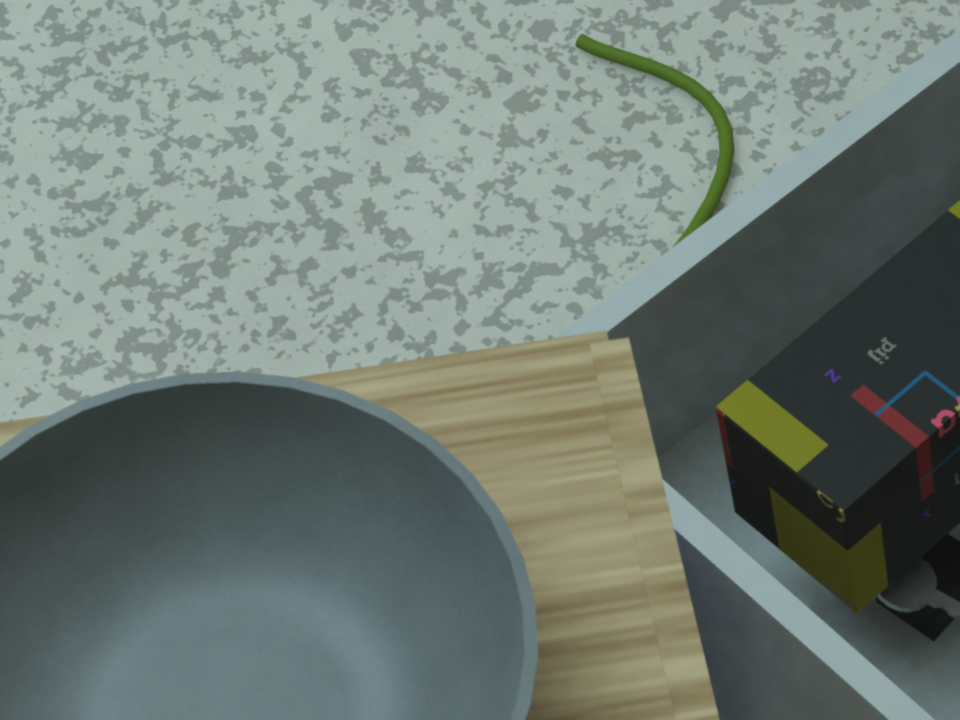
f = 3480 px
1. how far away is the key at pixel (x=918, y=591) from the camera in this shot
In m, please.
Roughly 1.34 m.
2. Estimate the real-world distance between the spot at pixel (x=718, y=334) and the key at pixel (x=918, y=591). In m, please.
Roughly 0.13 m.
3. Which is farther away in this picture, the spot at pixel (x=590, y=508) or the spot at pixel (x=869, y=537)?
The spot at pixel (x=869, y=537).
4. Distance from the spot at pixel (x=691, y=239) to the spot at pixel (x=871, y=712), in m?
Roughly 0.21 m.
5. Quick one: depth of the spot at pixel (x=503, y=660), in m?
Roughly 0.78 m.
